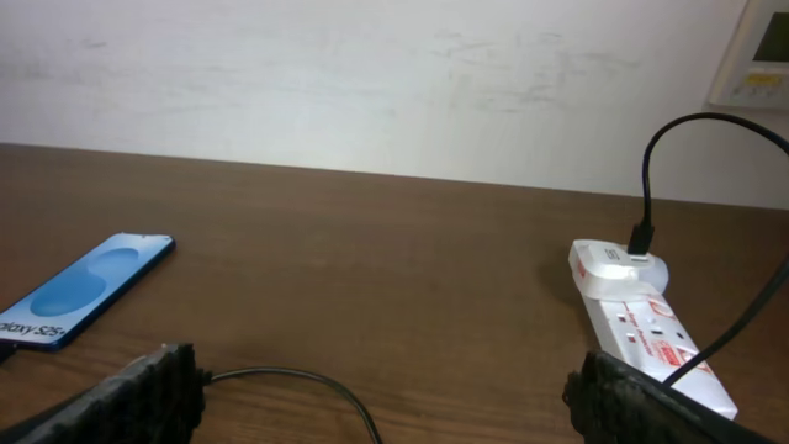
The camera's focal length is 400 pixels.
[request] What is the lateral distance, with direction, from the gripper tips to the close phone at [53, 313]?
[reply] I'd say 283 mm to the left.
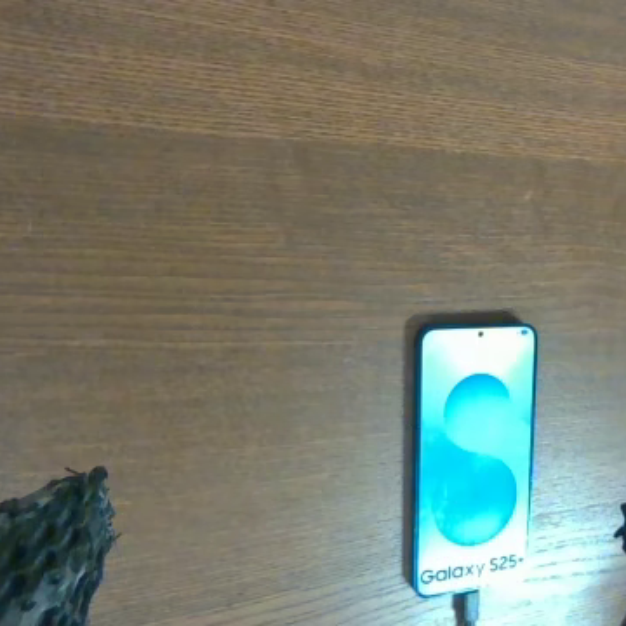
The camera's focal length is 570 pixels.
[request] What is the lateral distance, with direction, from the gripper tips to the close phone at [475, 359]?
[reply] I'd say 55 mm to the right.
